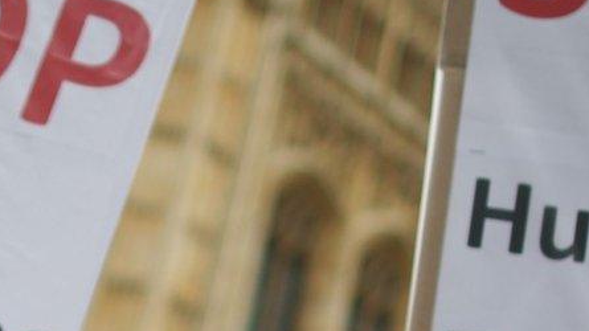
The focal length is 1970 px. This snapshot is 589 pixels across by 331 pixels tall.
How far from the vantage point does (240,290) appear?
22124 mm

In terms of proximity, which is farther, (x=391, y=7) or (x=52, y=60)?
(x=391, y=7)

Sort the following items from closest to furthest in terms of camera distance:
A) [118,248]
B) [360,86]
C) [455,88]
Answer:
1. [455,88]
2. [118,248]
3. [360,86]

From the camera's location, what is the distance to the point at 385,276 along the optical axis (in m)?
25.3

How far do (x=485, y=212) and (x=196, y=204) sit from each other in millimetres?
17956

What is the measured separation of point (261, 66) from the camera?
72.7 ft

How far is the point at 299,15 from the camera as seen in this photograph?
23.5 meters

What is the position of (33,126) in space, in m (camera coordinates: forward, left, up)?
(3.31, 0.44, 0.07)

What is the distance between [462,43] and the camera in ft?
10.4

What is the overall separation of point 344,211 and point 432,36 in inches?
122

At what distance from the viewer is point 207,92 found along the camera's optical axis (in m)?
21.1

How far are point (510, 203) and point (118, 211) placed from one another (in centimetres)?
63

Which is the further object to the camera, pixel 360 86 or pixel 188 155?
pixel 360 86

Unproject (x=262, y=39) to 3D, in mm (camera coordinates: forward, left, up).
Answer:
(22247, 358, 1426)

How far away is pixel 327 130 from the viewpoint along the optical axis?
78.3 ft

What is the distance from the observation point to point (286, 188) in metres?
23.4

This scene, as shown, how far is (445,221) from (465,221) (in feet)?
0.10

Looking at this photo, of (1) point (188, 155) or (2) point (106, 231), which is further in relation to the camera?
(1) point (188, 155)

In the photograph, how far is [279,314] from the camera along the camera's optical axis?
23.4 m

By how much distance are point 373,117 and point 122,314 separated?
573cm

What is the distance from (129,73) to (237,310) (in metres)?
18.9

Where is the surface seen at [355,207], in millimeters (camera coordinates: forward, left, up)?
(24437, -752, -515)

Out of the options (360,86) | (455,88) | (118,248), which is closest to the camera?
(455,88)
